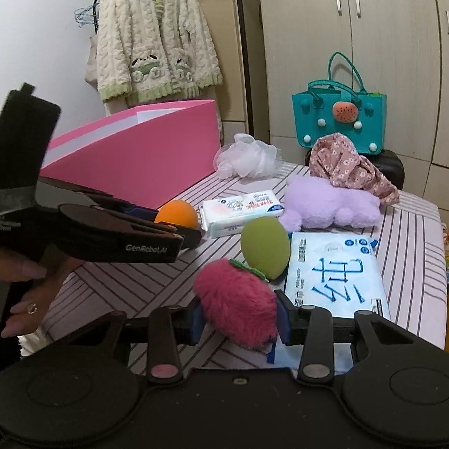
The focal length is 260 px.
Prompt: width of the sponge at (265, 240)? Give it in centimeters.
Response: 3.8 centimeters

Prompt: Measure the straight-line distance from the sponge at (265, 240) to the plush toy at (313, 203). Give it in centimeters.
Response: 7.2 centimeters

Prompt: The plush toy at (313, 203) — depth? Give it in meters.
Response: 0.233 meters

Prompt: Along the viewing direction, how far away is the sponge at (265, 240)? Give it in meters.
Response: 0.194 meters

